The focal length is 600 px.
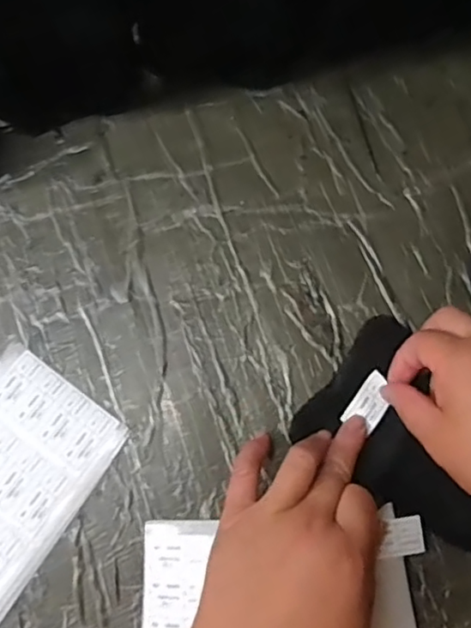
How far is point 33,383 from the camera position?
40.3 cm

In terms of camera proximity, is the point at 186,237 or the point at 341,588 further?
the point at 186,237

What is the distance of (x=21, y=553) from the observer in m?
0.382

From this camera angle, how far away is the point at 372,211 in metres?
0.418

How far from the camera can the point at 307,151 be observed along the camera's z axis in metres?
0.430

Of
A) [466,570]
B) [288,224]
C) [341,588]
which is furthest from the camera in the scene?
[288,224]

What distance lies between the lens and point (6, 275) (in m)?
0.419

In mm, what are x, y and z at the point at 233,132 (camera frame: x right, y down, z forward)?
(-1, -136, 434)

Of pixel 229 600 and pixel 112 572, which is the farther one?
pixel 112 572

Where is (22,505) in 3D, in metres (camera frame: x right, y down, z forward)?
(-0.130, 0.116, 0.387)

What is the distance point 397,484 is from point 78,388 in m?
0.212

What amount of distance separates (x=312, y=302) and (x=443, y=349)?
102mm

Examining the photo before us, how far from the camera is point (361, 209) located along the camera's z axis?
0.419 meters

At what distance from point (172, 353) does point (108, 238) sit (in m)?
0.094

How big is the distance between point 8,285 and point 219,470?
0.622 ft

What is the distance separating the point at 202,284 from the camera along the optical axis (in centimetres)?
41.4

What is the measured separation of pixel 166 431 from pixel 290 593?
0.131 metres

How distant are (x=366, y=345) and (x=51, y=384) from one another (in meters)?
0.208

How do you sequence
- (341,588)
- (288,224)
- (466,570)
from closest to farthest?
(341,588)
(466,570)
(288,224)

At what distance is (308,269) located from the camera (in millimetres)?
412

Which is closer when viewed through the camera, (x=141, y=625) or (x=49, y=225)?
(x=141, y=625)

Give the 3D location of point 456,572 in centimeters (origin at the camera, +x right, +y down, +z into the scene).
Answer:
(13.2, 15.2, 36.6)

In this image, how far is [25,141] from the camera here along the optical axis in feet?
1.448
